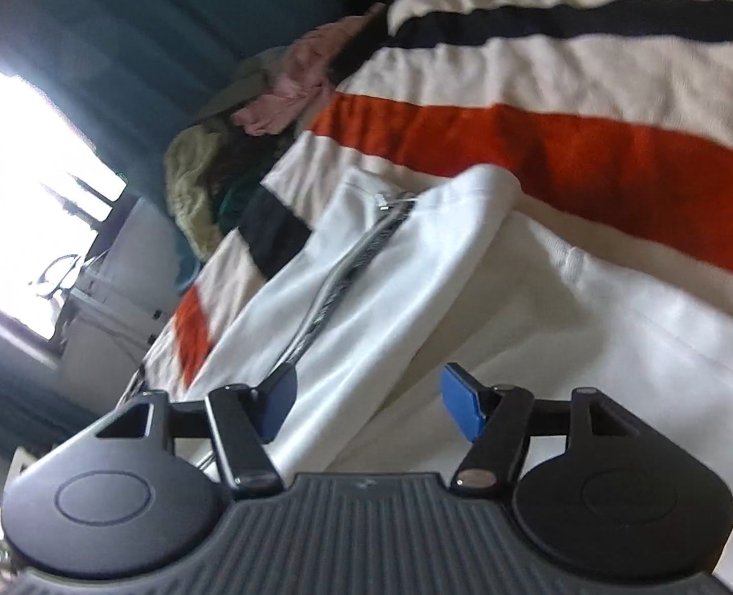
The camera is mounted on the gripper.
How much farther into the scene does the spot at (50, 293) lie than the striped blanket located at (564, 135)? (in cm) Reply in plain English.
Close to 85 centimeters.
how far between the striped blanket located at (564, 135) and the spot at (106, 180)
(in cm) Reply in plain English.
Around 191 centimeters, point to point.
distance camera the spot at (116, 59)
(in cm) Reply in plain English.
Roughly 111 centimeters.
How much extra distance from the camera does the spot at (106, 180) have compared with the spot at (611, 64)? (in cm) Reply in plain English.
It's 123 centimeters deeper.
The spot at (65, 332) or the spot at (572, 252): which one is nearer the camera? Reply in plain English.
The spot at (572, 252) is nearer.
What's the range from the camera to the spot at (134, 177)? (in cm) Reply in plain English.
It's roughly 132 centimeters from the lens.
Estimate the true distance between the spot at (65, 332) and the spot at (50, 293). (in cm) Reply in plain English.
Close to 53 centimeters.
